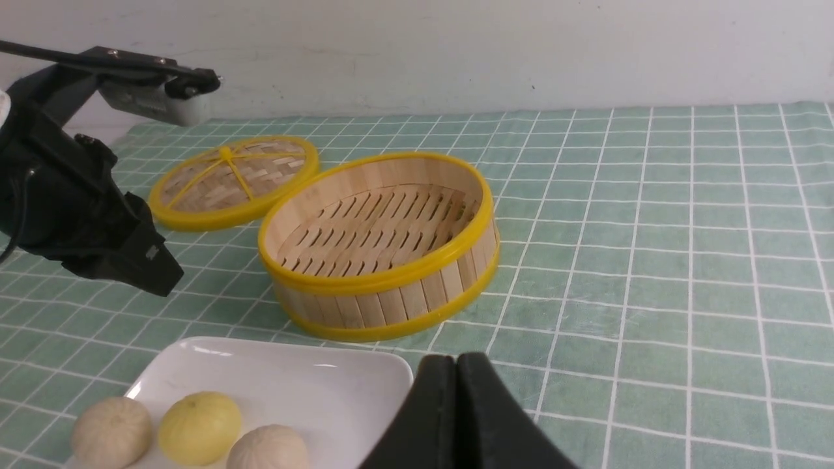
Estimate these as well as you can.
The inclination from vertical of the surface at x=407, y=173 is 7°.
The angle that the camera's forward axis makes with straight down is 57°.
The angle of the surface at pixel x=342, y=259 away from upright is 84°.
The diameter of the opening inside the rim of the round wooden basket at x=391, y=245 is 218 mm.
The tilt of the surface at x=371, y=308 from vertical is 4°.
